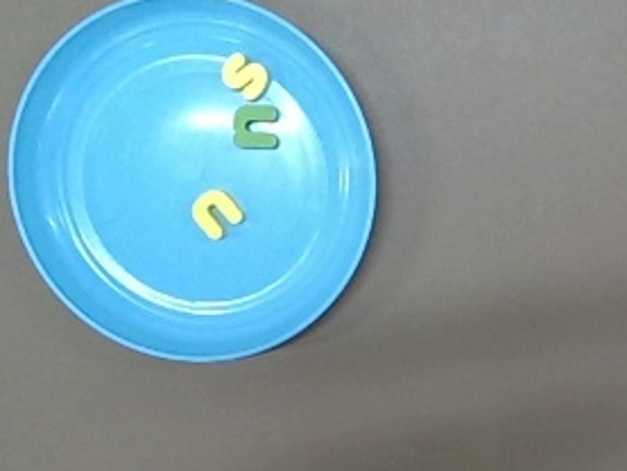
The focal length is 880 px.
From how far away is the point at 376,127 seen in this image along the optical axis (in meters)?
0.498

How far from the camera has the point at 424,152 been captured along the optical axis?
1.623 feet

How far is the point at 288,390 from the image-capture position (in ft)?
1.700

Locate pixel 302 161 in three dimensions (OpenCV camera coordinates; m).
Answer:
(-0.005, -0.040, 0.498)

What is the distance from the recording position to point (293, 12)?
49.9 cm

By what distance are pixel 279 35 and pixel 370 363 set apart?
18.9 cm

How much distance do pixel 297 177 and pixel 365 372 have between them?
0.389ft

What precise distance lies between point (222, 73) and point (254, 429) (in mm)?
204

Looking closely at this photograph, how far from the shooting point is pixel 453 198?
1.622 ft

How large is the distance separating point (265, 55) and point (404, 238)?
0.125 metres

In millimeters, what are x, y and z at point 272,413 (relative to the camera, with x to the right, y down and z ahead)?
(-23, 105, 521)

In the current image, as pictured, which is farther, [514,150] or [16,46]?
[16,46]

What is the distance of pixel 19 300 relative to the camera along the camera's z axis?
1.760 ft

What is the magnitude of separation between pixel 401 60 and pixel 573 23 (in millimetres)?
96

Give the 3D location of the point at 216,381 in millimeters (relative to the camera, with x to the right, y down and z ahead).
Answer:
(-56, 86, 524)

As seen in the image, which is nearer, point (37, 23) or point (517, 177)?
point (517, 177)

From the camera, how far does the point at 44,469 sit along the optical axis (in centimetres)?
54.4

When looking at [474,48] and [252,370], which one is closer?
[474,48]

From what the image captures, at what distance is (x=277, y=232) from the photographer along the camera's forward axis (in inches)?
19.82

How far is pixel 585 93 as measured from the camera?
1.572ft

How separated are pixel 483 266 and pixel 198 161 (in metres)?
0.170
